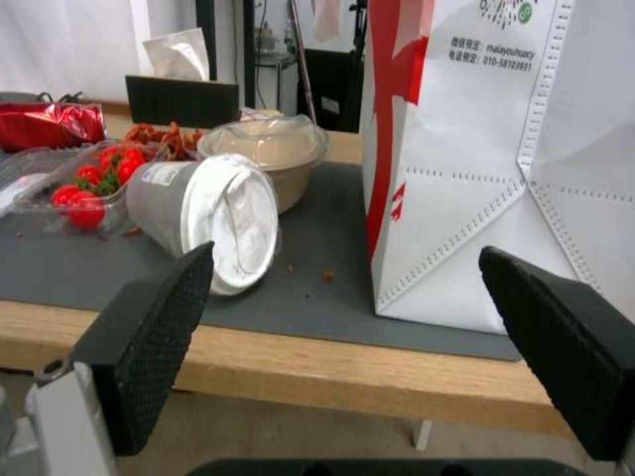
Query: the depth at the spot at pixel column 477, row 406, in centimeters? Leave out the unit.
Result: 22.0
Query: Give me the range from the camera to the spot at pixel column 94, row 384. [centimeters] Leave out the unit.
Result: 7.0
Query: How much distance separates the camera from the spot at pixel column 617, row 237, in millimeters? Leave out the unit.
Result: 212
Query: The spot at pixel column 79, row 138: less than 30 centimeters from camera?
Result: No.
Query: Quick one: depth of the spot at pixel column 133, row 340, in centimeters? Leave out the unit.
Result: 7.5
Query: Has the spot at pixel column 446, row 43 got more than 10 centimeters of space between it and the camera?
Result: Yes.
